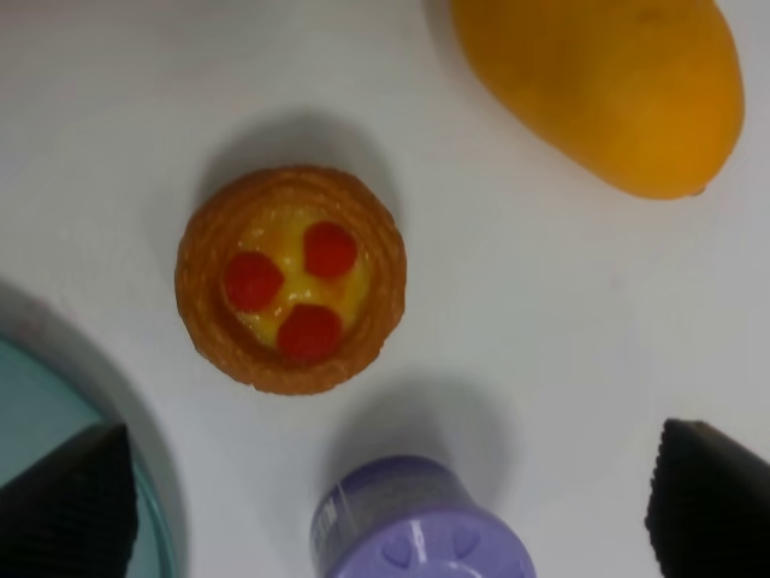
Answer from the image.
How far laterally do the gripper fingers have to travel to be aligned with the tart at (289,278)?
Approximately 1.3 in left.
